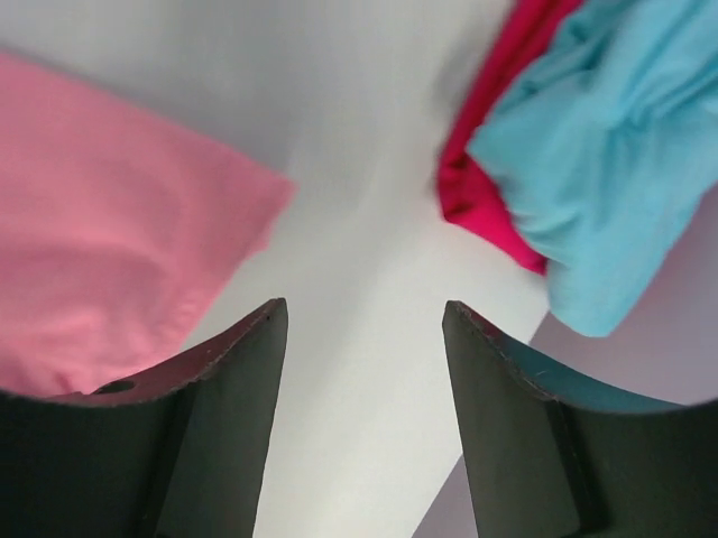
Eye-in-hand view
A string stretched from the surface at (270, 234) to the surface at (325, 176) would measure 3.5 centimetres.
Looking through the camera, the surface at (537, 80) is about 17.8 centimetres away.
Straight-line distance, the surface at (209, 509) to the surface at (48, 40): 14.0 centimetres.
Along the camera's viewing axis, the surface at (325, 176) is 19.1 centimetres out.
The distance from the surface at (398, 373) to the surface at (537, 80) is 17.6 centimetres.
